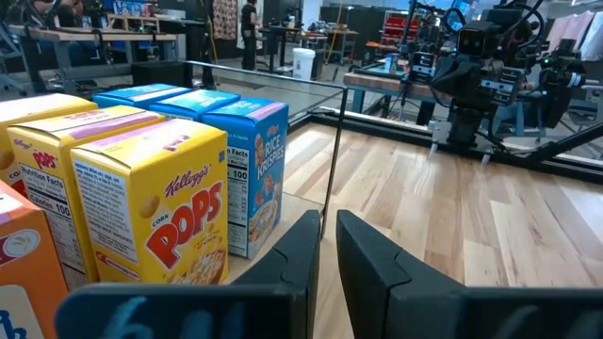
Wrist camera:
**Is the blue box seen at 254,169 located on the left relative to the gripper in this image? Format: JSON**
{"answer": true}

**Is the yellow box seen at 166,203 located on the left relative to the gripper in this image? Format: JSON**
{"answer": true}

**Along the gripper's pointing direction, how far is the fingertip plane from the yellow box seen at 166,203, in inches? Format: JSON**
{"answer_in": 1.9}

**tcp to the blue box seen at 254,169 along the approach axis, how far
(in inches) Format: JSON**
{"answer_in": 4.5}

